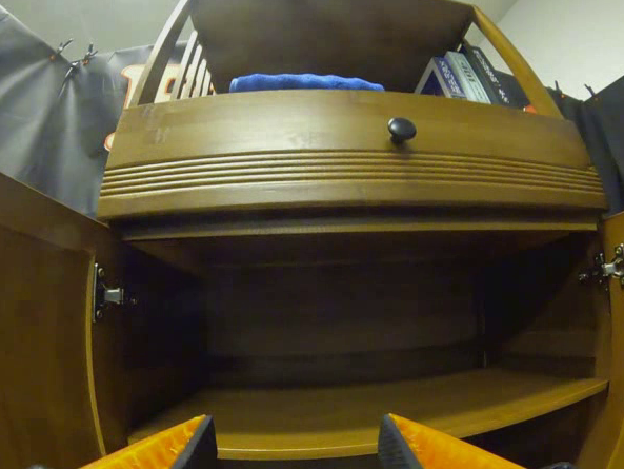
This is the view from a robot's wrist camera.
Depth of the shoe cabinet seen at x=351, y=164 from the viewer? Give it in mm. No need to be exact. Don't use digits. two hundred eighty-two millimetres
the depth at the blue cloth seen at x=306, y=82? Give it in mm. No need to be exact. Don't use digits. three hundred forty-four millimetres
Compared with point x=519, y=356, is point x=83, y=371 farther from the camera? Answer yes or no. no
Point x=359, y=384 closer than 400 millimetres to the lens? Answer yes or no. no
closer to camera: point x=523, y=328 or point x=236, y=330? point x=523, y=328
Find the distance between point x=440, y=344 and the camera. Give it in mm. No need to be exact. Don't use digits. five hundred sixty-six millimetres
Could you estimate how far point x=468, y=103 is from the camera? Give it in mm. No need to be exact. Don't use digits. three hundred twenty-two millimetres
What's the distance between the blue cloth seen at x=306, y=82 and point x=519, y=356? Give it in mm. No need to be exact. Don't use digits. five hundred sixty-three millimetres
